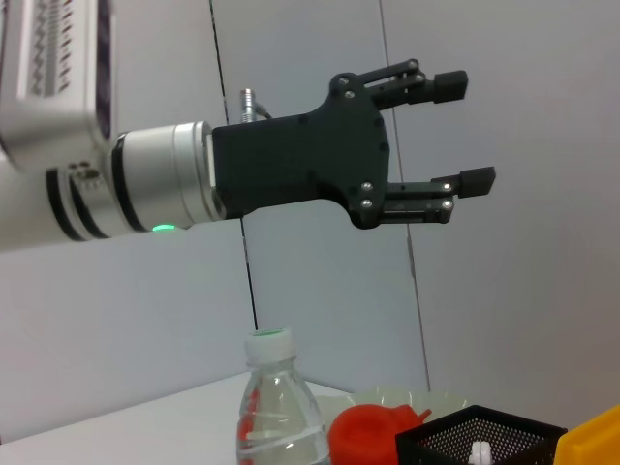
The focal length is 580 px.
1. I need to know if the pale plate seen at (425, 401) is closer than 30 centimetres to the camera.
No.
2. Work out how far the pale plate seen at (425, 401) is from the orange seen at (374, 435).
roughly 9.5 centimetres
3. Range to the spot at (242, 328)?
The depth is 99.9 centimetres.
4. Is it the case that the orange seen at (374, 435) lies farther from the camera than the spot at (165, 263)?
No.
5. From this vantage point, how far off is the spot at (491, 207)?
It's 57.7 centimetres away.
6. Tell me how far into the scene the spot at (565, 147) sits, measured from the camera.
Approximately 50.6 centimetres.
